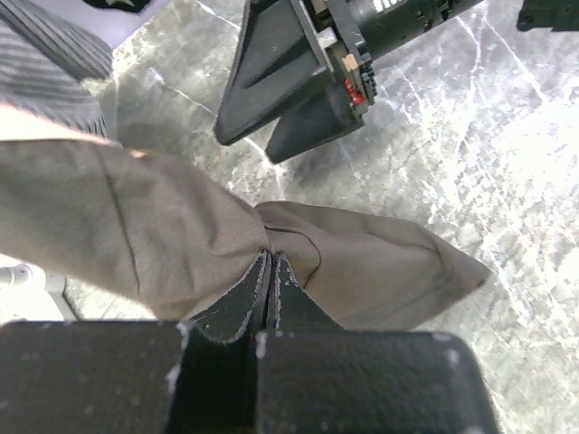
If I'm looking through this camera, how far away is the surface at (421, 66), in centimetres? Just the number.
34.9
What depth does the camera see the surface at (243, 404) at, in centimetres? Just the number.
6.2
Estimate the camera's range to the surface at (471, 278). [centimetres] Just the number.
28.2
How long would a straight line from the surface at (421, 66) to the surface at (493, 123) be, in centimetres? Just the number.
8.9
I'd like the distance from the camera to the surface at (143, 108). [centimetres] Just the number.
39.8
